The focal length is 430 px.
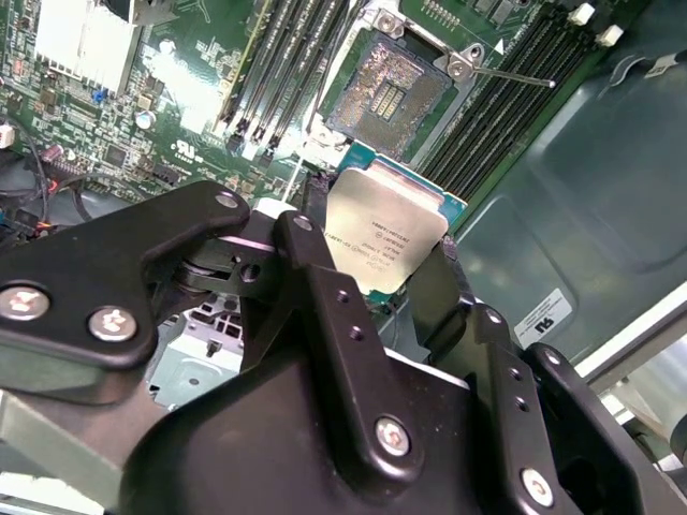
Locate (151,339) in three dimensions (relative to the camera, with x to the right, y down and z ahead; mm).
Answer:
(-29, 13, 64)

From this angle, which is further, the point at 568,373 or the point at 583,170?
the point at 583,170

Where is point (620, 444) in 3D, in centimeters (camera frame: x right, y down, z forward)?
(5.9, 4.0, 8.9)

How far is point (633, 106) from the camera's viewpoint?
204 mm

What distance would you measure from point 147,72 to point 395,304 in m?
0.23

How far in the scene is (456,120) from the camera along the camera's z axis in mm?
253

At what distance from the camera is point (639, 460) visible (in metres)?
0.09

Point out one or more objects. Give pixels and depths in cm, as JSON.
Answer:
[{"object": "thin locking lever", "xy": [510, 75], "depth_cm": 21.9}, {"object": "cpu", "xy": [385, 235], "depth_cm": 14.9}]

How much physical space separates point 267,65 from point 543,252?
0.18m

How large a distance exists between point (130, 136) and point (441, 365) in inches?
9.31

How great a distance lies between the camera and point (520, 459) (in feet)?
0.23

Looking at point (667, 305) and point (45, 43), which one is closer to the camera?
point (667, 305)

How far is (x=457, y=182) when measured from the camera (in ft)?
0.89

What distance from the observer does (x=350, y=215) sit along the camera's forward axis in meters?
0.14

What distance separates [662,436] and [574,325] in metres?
0.23

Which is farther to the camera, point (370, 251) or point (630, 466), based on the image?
point (370, 251)

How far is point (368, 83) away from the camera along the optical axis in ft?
0.79

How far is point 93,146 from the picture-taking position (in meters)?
0.26
